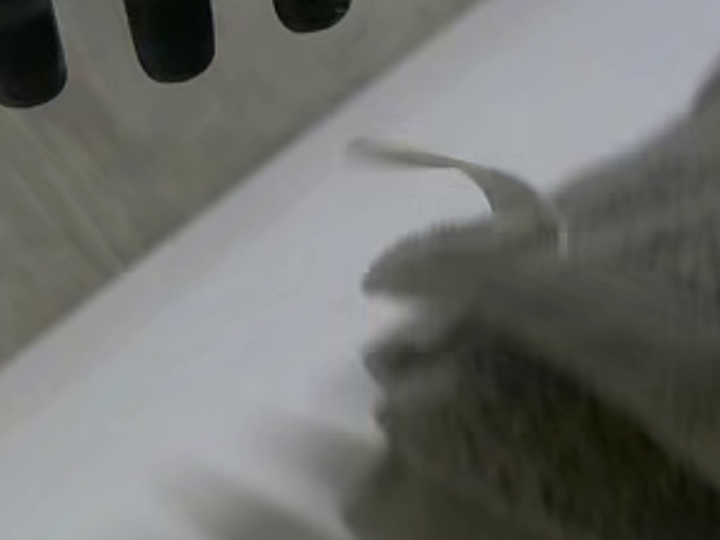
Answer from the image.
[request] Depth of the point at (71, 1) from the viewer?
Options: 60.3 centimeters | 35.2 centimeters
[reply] 60.3 centimeters
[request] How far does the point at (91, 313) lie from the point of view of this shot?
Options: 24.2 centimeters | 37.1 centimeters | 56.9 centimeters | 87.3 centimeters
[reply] 56.9 centimeters
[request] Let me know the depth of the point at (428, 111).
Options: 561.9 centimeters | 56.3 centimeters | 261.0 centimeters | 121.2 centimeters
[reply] 56.3 centimeters
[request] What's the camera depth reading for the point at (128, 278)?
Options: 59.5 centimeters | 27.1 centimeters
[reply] 59.5 centimeters
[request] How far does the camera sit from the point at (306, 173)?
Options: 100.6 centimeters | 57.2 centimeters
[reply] 57.2 centimeters
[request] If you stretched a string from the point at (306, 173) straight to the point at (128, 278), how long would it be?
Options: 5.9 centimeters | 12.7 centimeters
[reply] 12.7 centimeters
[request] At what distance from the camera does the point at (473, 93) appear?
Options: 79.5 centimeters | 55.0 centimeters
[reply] 55.0 centimeters
